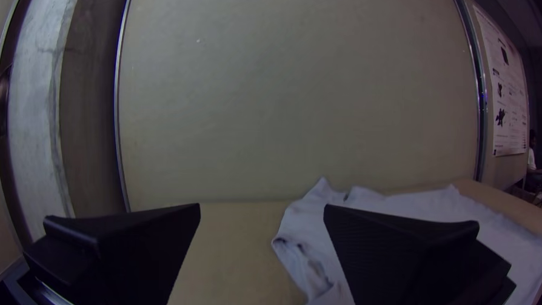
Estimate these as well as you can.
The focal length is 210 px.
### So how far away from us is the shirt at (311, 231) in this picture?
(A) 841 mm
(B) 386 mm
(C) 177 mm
B

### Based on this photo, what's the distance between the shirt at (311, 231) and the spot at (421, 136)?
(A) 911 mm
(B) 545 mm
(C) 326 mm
B

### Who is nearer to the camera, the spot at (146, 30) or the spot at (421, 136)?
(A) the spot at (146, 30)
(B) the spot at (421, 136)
A

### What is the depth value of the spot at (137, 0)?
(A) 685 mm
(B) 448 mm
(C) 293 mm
B

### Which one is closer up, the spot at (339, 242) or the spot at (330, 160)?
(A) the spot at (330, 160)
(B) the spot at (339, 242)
B

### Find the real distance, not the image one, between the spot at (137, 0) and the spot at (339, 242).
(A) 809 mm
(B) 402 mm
A

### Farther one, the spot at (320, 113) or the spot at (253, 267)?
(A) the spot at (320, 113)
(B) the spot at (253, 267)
A

